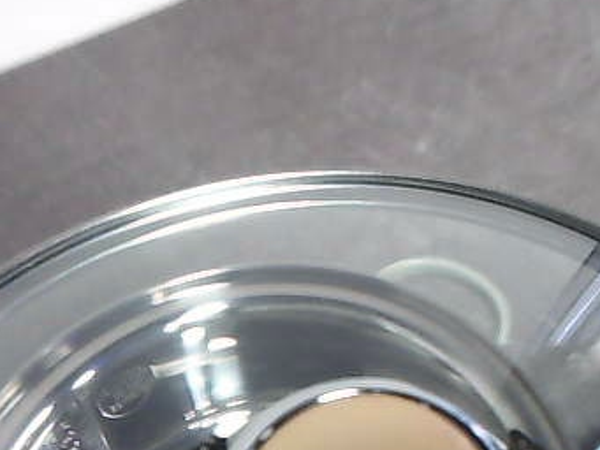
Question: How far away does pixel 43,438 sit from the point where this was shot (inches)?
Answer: 7.0 inches.

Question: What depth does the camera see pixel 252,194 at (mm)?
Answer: 198 millimeters.

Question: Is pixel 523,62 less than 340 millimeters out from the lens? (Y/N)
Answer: N.

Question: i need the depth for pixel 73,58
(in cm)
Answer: 69.0 centimeters.

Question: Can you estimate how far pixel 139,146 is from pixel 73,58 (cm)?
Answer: 12.8 centimeters.

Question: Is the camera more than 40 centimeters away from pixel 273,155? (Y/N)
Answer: Y.

